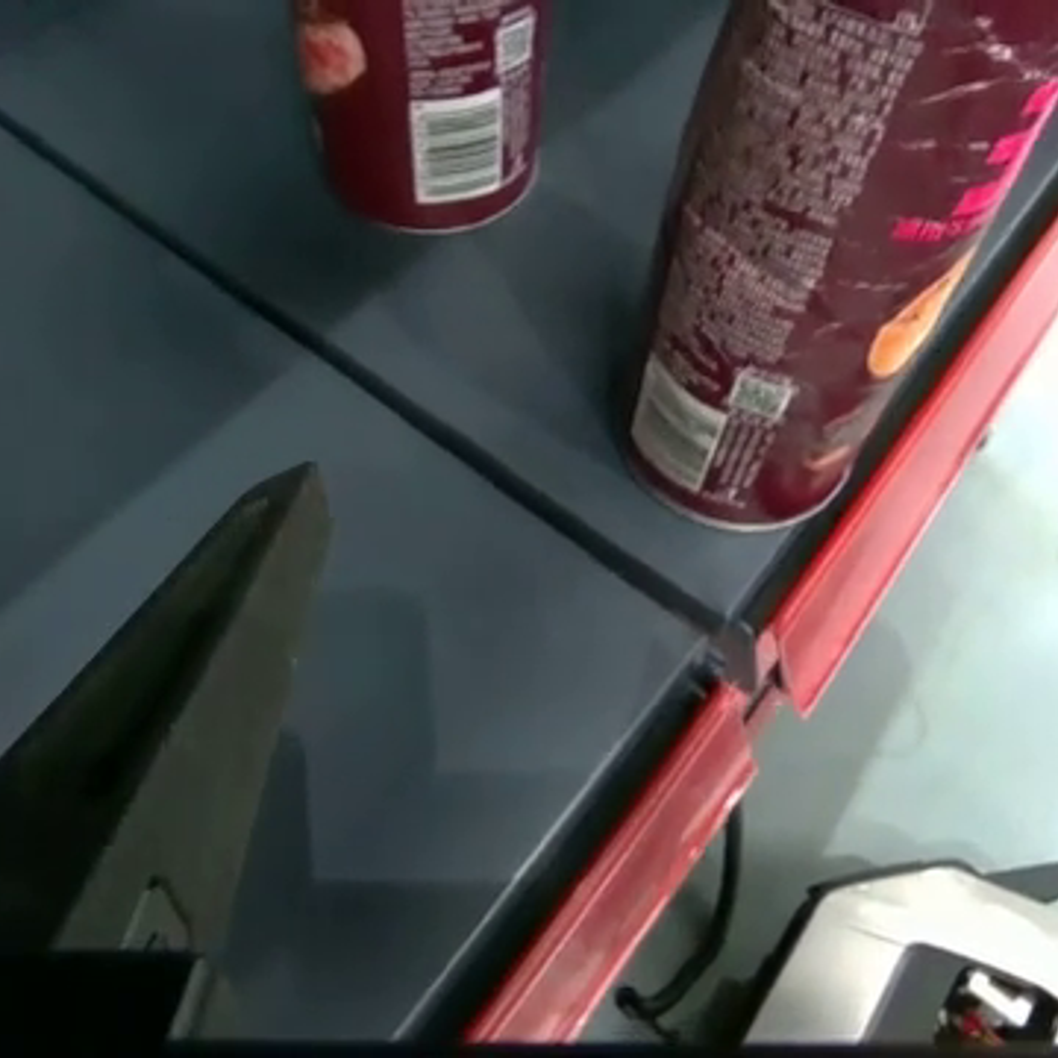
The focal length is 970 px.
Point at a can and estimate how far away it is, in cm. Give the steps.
Position in the image: (421, 69)
Opposite edges: (312, 116), (539, 116)
Size in the image = 539 - 312 = 227 px
Physical size ~ 6.1 cm
Distance = focal length * physical size / size in the image = 970 * 6.1 / 227 = 26.1 cm
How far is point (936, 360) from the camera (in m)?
0.294
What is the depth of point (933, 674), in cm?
126.6
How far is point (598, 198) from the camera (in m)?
0.306
